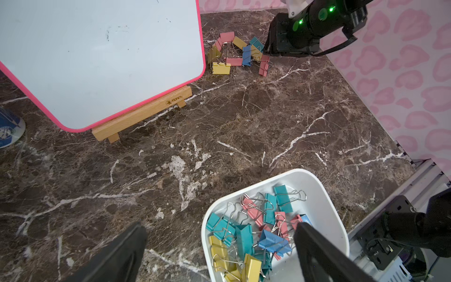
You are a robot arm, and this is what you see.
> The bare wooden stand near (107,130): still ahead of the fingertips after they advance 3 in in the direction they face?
yep
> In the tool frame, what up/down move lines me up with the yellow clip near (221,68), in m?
up by 0.06
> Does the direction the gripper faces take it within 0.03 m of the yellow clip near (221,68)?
nope
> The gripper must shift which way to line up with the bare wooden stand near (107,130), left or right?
left
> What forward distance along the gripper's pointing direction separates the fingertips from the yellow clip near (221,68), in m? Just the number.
0.40
